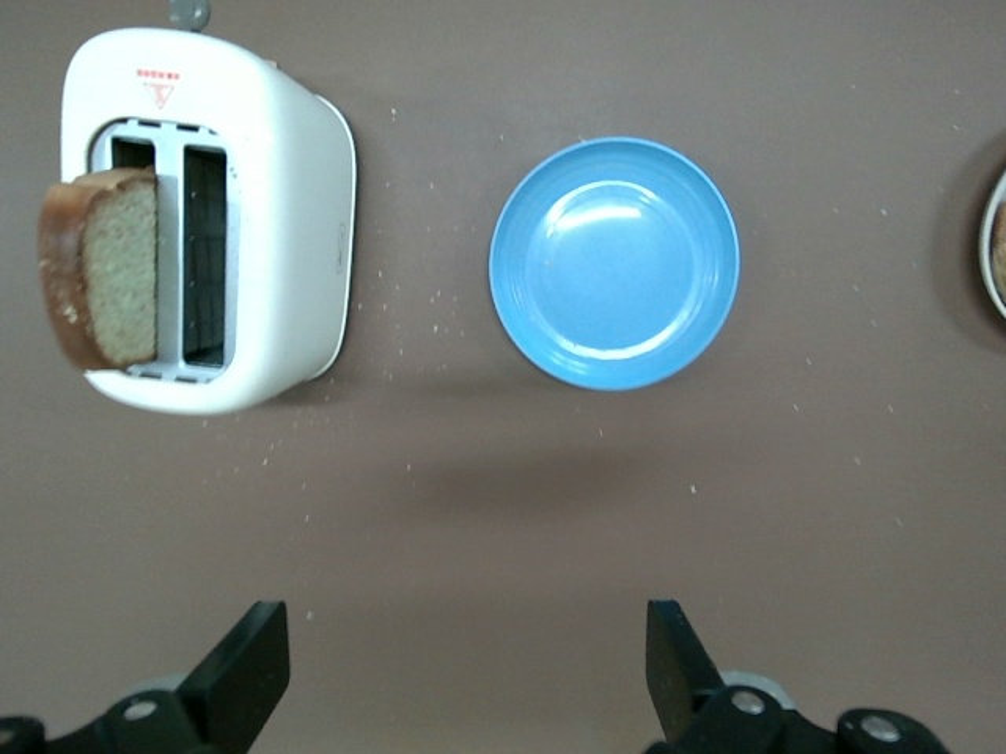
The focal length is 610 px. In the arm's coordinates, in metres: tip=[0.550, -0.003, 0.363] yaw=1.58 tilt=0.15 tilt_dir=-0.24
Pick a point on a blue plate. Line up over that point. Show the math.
Blue plate: pixel (616, 252)
Where the gripper would land: (512, 356)
Gap right in the image ≈ 0.087 m
Gap up in the image ≈ 0.086 m
Image right, in the arm's axes = (cos(yaw), sin(yaw)) = (cos(1.58), sin(1.58)) = (-0.009, 1.000)
Image up, in the arm's axes = (-sin(yaw), cos(yaw)) = (-1.000, -0.009)
Move = gap right × image right + gap up × image up = 0.087 × (-0.009, 1.000) + 0.086 × (-1.000, -0.009) = (-0.087, 0.086) m
New position = tip + move = (0.550, -0.003) + (-0.087, 0.086) = (0.463, 0.083) m
Distance to move = √((-0.087)² + 0.086²) = 0.122 m
Lined up already (within 0.02 m)? 0.122 ≥ 0.02, so no
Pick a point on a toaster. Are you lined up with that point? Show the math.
Toaster: pixel (249, 153)
Where the gripper would land: (512, 356)
Gap right in the image ≈ -0.142 m
Gap up in the image ≈ 0.149 m
Image right, in the arm's axes = (cos(yaw), sin(yaw)) = (cos(1.58), sin(1.58)) = (-0.009, 1.000)
Image up, in the arm's axes = (-sin(yaw), cos(yaw)) = (-1.000, -0.009)
Move = gap right × image right + gap up × image up = -0.142 × (-0.009, 1.000) + 0.149 × (-1.000, -0.009) = (-0.148, -0.143) m
New position = tip + move = (0.550, -0.003) + (-0.148, -0.143) = (0.402, -0.146) m
Distance to move = √((-0.148)² + (-0.143)²) = 0.206 m
Lined up (within 0.02 m)? 0.206 ≥ 0.02, so no
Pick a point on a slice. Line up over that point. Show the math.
Slice: pixel (99, 219)
Where the gripper would land: (512, 356)
Gap right in the image ≈ -0.199 m
Gap up in the image ≈ 0.113 m
Image right, in the arm's axes = (cos(yaw), sin(yaw)) = (cos(1.58), sin(1.58)) = (-0.009, 1.000)
Image up, in the arm's axes = (-sin(yaw), cos(yaw)) = (-1.000, -0.009)
Move = gap right × image right + gap up × image up = -0.199 × (-0.009, 1.000) + 0.113 × (-1.000, -0.009) = (-0.111, -0.200) m
New position = tip + move = (0.550, -0.003) + (-0.111, -0.200) = (0.439, -0.203) m
Distance to move = √((-0.111)² + (-0.200)²) = 0.229 m
Lined up already (within 0.02 m)? 0.229 ≥ 0.02, so no
